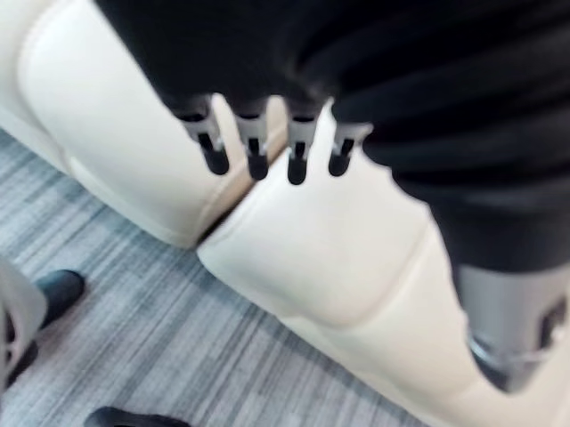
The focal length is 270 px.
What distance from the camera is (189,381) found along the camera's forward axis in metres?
0.54

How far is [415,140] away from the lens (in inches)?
2.49

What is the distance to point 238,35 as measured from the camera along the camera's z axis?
6.0cm

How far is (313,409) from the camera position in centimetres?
63.2

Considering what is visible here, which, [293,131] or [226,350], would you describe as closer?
[293,131]

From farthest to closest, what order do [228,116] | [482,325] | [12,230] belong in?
[12,230], [228,116], [482,325]

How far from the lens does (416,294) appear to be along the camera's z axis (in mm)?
325

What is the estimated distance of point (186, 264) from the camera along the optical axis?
22.73 inches

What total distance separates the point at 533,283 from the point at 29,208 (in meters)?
0.68

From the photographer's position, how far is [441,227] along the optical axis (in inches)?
3.05

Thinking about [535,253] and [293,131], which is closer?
[535,253]

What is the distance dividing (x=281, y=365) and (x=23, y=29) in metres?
0.66

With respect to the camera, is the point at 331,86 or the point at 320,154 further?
the point at 320,154

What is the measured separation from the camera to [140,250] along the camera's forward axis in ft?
1.80

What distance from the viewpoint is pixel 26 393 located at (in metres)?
0.43

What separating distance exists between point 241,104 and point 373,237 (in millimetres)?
254

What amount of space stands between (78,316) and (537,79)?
643mm

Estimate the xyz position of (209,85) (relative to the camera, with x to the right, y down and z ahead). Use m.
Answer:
(-0.025, -0.040, 0.080)

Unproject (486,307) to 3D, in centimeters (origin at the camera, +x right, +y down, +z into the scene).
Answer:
(6.0, 2.6, 8.3)

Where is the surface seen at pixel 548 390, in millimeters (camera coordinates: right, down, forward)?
(386, 254, 398)

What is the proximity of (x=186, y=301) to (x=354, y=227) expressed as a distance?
42.2cm

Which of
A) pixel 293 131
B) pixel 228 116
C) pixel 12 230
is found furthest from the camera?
pixel 12 230

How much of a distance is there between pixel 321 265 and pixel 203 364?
421 mm
